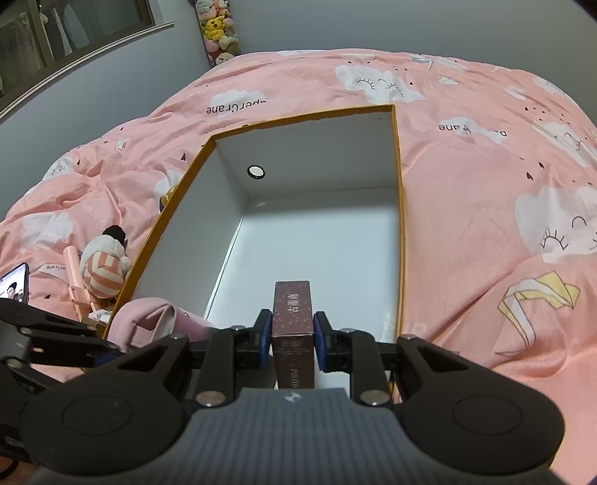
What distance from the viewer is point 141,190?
0.444 m

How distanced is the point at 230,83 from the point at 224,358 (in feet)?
2.551

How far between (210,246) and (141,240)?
0.156m

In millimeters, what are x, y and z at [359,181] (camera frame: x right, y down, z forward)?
(80, -81, 329)

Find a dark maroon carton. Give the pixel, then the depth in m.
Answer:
(293, 317), 0.122 m

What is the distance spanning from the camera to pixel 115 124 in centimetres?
132.4

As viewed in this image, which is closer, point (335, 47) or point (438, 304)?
point (438, 304)

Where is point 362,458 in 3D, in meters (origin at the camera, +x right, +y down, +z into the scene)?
(0.011, 0.035, 0.036)

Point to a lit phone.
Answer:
(14, 286)

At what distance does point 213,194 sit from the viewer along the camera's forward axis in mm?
321

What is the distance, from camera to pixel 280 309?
0.418 feet

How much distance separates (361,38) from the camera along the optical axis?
1506mm

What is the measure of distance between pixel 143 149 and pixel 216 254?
0.393 m

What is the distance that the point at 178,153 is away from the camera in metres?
0.468

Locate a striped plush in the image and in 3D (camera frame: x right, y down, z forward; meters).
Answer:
[104,268], at (-0.240, 0.025, 0.292)

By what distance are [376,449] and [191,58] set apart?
2.377 m

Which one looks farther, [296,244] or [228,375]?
[296,244]

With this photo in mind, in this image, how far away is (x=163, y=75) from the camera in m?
1.520

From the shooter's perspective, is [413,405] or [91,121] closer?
[413,405]

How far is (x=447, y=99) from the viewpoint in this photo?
1.909 ft
